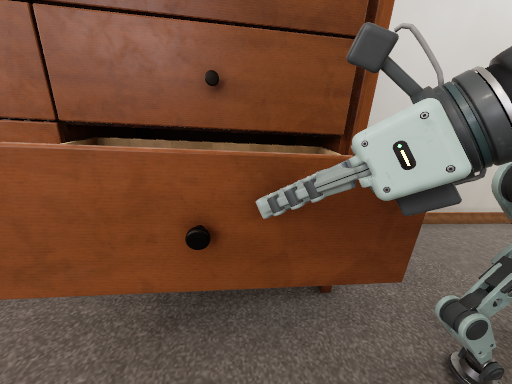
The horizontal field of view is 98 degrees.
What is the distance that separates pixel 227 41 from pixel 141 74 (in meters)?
0.194

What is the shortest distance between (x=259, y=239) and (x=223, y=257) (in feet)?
0.186

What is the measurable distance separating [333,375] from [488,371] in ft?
1.060

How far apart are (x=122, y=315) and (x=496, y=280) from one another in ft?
2.921

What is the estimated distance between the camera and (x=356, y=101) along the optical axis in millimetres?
550

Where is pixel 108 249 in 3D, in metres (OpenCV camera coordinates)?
(-0.190, 0.074, 0.286)

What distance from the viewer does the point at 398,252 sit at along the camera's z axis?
1.135ft

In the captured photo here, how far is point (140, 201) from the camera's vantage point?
0.883 ft

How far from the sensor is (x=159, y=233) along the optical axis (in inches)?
11.29

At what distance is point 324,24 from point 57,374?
0.948m

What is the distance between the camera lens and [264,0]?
44.8cm

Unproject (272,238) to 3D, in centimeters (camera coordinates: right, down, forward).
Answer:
(2.3, 6.5, 31.0)

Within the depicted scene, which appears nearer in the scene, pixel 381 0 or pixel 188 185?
pixel 188 185

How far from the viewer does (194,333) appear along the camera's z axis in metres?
0.584

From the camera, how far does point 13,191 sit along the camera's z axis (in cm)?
24.8

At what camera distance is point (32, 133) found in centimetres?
48.0

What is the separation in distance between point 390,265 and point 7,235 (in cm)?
52.2

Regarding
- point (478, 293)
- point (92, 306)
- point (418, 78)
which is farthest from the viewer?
point (418, 78)

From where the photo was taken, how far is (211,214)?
0.286 meters

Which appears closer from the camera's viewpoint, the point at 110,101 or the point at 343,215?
the point at 343,215

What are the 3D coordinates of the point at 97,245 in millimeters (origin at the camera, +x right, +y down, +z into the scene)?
(-202, 68, 282)

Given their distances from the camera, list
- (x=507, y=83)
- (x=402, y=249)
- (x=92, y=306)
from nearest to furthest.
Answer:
(x=507, y=83), (x=402, y=249), (x=92, y=306)

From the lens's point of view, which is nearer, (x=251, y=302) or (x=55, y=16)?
(x=55, y=16)
